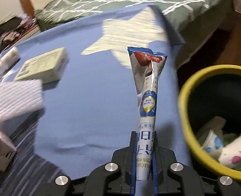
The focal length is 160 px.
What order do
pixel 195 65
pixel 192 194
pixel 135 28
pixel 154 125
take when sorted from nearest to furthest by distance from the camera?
pixel 192 194, pixel 154 125, pixel 135 28, pixel 195 65

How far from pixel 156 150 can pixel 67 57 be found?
0.297 meters

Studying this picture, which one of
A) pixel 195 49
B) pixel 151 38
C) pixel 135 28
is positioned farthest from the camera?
pixel 195 49

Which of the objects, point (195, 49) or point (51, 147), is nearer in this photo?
point (51, 147)

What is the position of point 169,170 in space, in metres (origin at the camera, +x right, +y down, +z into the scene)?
(0.025, 0.038, 0.073)

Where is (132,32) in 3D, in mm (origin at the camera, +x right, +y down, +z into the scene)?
(24, -148, 338)

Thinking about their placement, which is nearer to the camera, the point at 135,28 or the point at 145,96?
the point at 145,96

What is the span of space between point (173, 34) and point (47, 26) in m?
1.640

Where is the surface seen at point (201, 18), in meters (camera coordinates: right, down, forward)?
(0.576, -0.584, 0.942)

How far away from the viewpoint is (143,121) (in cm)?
10.1

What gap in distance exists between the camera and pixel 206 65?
1.299 m

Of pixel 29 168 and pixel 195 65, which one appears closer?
pixel 29 168

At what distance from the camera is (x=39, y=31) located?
5.933 ft

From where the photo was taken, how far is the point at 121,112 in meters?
0.206

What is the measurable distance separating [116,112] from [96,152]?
2.34 inches

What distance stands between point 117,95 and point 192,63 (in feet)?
4.423

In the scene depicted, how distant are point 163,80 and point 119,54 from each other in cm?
11.1

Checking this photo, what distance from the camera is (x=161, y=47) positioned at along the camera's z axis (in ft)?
0.918

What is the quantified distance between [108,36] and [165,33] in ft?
0.433

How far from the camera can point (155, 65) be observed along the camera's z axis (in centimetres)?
11.6

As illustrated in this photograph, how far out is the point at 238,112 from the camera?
30.1cm

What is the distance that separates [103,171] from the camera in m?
0.076

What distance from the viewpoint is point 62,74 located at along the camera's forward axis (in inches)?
11.79
